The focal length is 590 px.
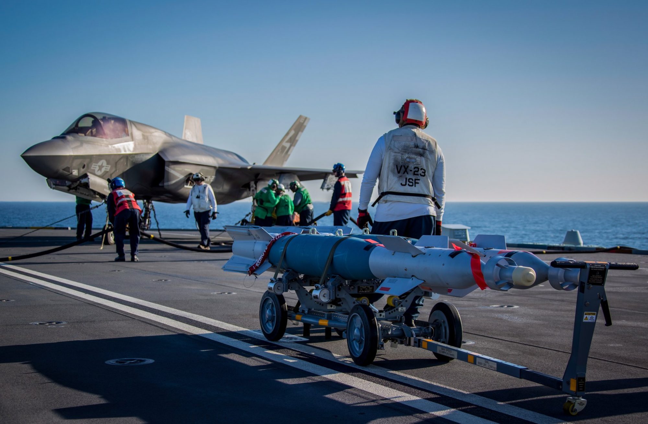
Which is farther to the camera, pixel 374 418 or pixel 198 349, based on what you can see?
pixel 198 349

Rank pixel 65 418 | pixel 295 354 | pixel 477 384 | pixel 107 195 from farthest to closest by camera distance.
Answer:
pixel 107 195, pixel 295 354, pixel 477 384, pixel 65 418

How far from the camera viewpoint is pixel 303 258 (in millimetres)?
5777

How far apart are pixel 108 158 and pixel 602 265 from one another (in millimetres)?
16936

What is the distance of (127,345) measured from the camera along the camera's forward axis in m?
5.58

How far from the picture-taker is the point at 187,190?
21.2 meters

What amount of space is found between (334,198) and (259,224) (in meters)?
3.81

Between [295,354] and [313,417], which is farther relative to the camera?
[295,354]

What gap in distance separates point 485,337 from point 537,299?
11.6ft

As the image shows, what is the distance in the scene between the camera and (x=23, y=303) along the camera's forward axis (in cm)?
791

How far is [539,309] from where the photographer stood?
323 inches

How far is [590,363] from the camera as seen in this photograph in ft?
16.8

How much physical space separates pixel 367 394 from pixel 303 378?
621mm

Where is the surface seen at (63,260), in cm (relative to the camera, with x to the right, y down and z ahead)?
(-629, 118, 1421)

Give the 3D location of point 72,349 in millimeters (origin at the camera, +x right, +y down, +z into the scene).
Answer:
(-2322, 1266, 5430)

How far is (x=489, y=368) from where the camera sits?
4.09 metres

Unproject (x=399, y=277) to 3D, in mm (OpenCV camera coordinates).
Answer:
(625, 545, 4863)

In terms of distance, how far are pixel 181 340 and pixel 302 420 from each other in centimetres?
258

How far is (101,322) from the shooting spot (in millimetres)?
6684

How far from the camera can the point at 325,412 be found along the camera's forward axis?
12.3 ft

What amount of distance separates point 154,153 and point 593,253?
14.7 metres

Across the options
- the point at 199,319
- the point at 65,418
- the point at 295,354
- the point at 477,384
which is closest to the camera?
the point at 65,418

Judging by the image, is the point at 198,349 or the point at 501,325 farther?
the point at 501,325
